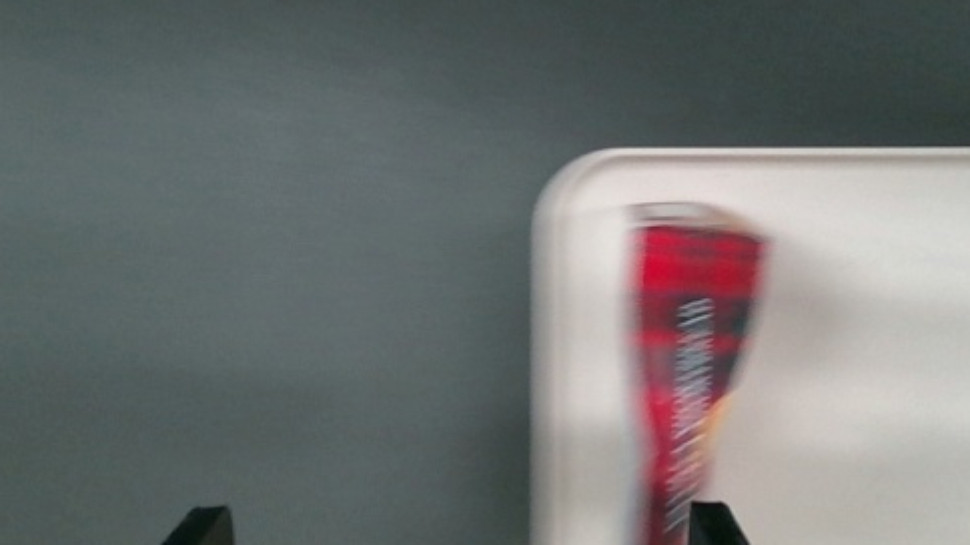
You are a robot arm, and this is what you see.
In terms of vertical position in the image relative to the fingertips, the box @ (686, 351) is further up.
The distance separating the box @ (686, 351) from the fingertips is 12 centimetres.
